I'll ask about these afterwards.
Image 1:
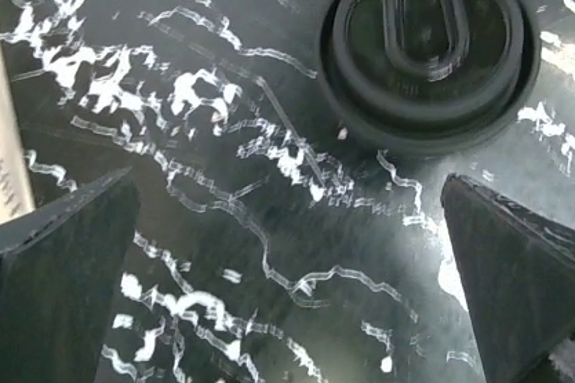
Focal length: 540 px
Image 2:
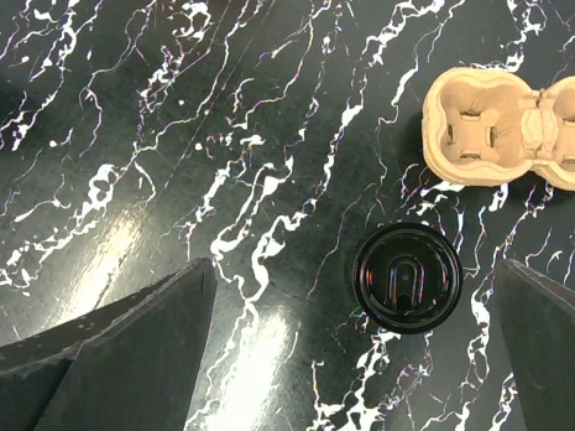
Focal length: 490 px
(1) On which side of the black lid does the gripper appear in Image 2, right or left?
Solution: left
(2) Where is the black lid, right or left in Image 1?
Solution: right
